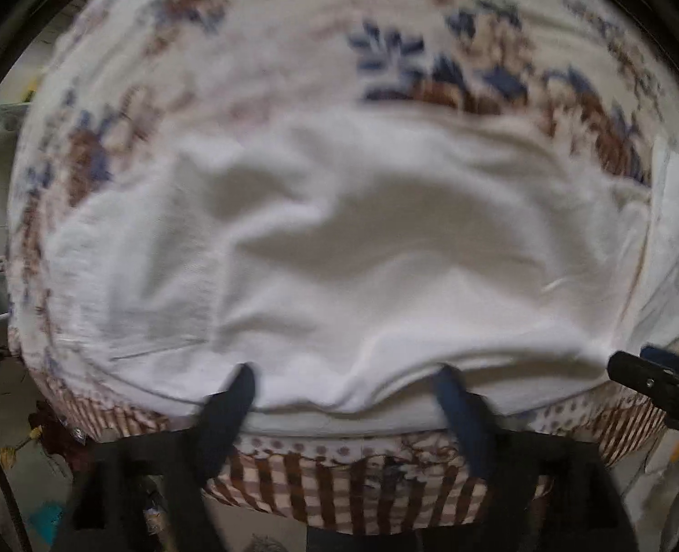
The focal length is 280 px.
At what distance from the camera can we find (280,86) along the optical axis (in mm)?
172

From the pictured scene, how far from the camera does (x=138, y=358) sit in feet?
0.706

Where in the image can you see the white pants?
(343,256)

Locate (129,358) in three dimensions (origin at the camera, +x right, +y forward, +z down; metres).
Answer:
(-0.223, 0.217, 0.081)

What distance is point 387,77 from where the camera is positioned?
17.1 centimetres

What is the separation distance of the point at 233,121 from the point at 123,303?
196mm

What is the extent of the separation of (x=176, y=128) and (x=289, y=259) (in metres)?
0.164

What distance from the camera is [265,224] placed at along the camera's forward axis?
18.7cm

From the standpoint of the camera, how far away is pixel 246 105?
0.579 ft

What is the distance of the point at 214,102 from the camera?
179 mm

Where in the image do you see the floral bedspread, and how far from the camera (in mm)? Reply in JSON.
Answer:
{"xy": [297, 63], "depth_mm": 167}

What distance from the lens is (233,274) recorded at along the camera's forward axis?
7.58 inches

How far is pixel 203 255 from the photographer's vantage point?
202 mm

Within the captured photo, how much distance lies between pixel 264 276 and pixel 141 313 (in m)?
0.138

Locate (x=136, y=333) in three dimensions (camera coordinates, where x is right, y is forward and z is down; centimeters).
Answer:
(-20.4, 21.3, 5.3)

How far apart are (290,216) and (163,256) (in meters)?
0.124
